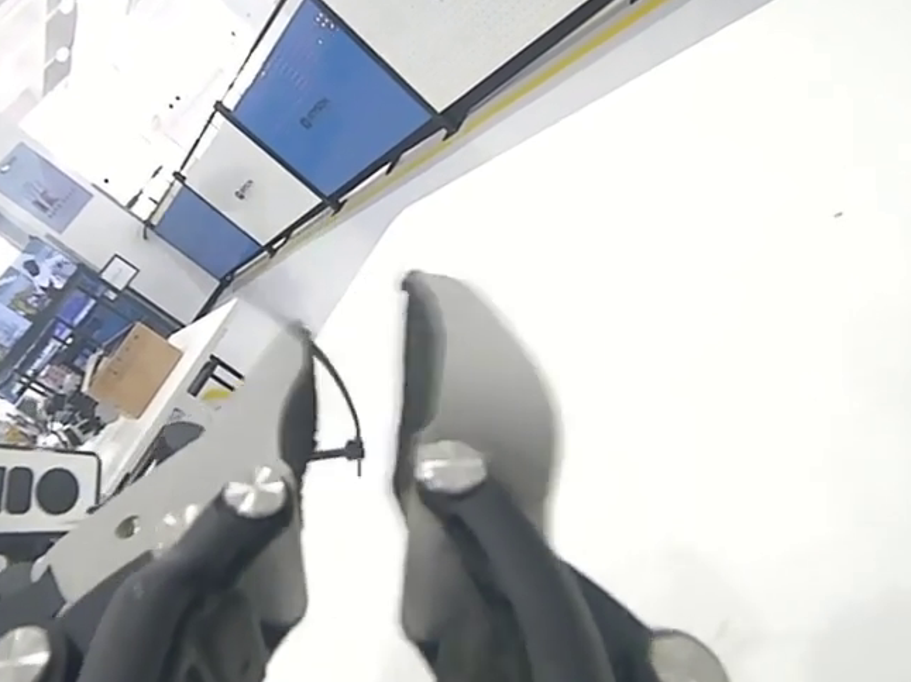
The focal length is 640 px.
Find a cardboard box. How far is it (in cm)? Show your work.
Position in the image: (134, 371)
Edges: (109, 405), (156, 334)
Apparent size = √((156 - 109)² + (405 - 334)²) = 85 px
True size ≈ 22.8 cm
Distance = focal length × true size / apparent size = 640 × 22.8 / 85 = 171.7 cm
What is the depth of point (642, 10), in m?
2.217
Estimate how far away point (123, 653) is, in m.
0.067
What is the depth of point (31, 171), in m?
4.328
